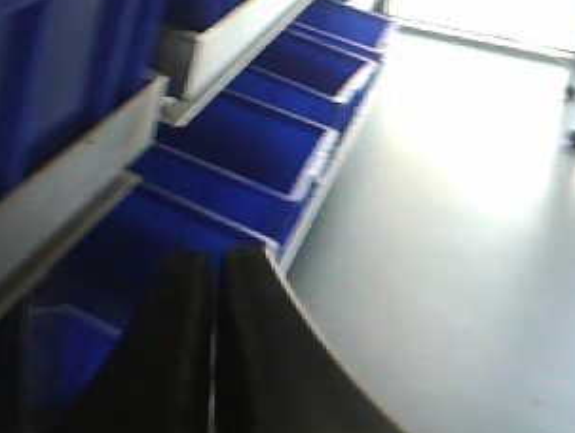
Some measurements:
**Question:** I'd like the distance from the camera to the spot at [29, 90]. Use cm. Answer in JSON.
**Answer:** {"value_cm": 57.7}

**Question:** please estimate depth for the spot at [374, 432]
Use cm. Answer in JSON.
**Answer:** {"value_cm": 8.3}

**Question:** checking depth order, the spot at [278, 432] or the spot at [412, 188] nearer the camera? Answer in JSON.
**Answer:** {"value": "spot at [278, 432]"}

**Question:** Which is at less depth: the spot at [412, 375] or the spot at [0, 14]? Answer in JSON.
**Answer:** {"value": "spot at [0, 14]"}

